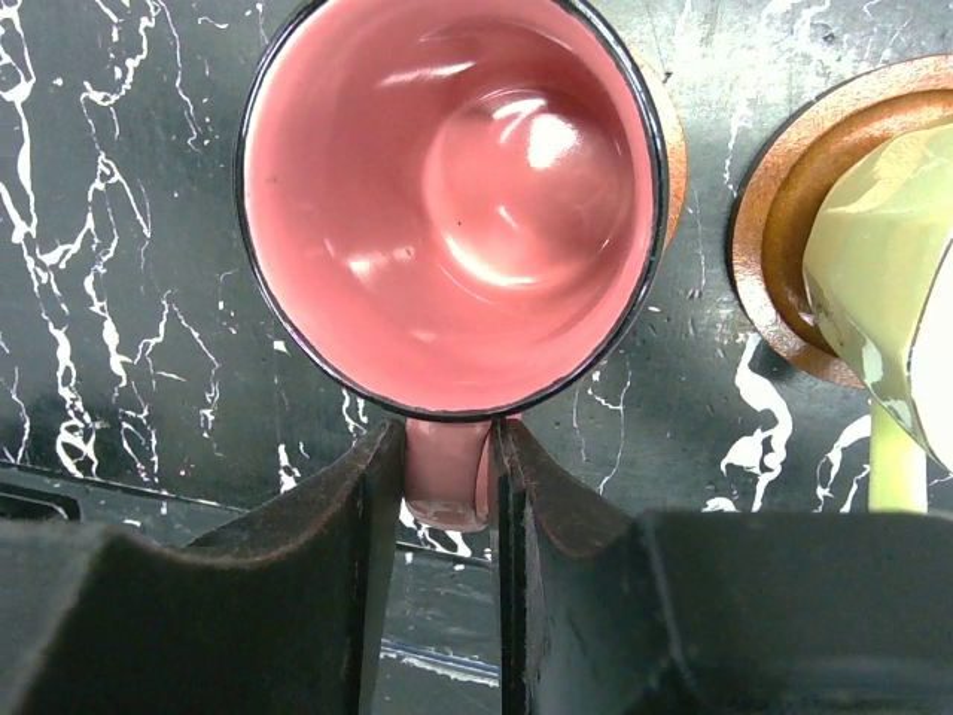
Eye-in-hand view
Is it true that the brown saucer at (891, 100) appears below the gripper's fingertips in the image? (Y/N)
N
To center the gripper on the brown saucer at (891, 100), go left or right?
right
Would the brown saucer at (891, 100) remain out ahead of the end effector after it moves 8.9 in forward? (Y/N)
N
